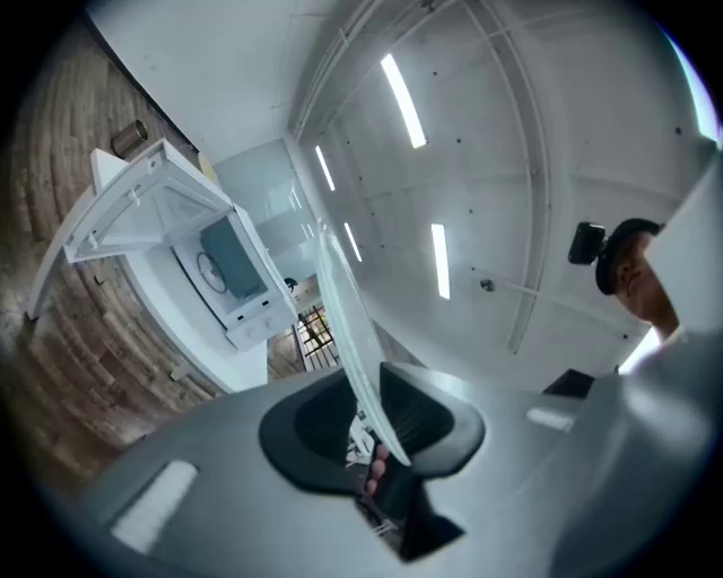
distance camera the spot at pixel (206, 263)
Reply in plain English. Looks like 1.4 feet.
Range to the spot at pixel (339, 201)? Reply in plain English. The camera is 14.6 feet from the spot at pixel (339, 201).
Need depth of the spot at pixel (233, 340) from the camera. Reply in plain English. Roughly 1.5 feet.
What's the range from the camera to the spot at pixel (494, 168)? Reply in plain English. The spot at pixel (494, 168) sits about 4.7 feet away.
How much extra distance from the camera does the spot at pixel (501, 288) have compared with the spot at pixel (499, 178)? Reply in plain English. Roughly 1.8 feet farther from the camera.
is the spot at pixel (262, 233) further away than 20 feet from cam No.
